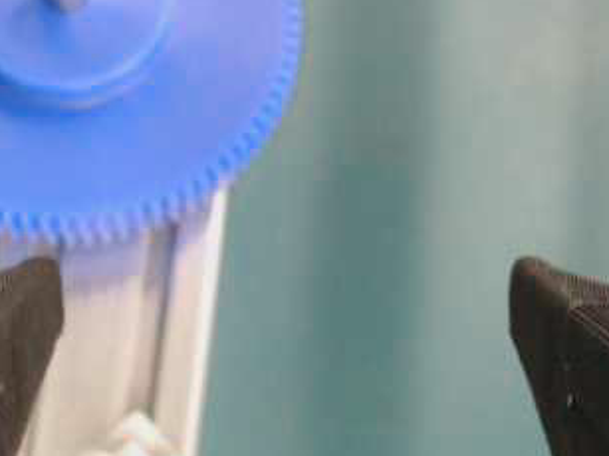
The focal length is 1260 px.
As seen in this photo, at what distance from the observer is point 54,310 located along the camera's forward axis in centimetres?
16.5

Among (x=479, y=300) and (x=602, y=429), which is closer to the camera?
(x=602, y=429)

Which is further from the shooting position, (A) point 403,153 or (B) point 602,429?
(A) point 403,153

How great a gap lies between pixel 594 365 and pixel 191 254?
237 mm

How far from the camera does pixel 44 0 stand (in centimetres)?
32.7

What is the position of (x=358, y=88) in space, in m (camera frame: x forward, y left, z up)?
(0.407, -0.017, 0.045)

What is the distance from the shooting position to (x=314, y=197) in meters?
0.394

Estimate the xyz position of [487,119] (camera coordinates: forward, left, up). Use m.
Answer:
(0.406, -0.059, 0.035)

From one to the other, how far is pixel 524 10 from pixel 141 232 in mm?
152

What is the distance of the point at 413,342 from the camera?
15.00 inches

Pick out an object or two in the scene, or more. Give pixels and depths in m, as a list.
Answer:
- gear (68, 26): 0.327 m

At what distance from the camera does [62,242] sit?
0.353 metres

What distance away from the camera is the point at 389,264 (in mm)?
389

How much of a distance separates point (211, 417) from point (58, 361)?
49 millimetres

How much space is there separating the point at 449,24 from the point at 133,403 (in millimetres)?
163

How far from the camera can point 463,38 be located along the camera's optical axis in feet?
1.357

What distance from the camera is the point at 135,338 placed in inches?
13.95

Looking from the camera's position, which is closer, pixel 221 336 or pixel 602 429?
pixel 602 429
